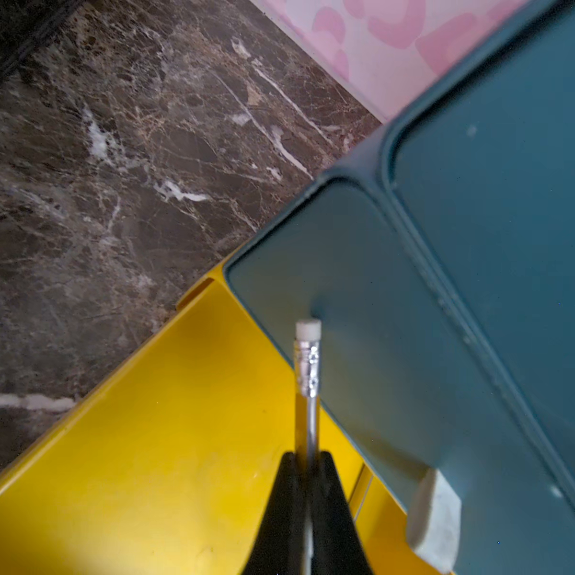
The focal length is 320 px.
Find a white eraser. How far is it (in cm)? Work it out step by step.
Location: (434, 513)
Opposite edges: (406, 518), (460, 523)
Span in pixels = √((460 - 406)² + (523 - 518)²) = 54 px
True span ≈ 1.6 cm
Distance from the camera = focal length × true span / span in pixels = 320 × 1.6 / 54 = 9.5 cm
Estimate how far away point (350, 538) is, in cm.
6.5
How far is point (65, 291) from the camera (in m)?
0.155
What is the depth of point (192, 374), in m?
0.173
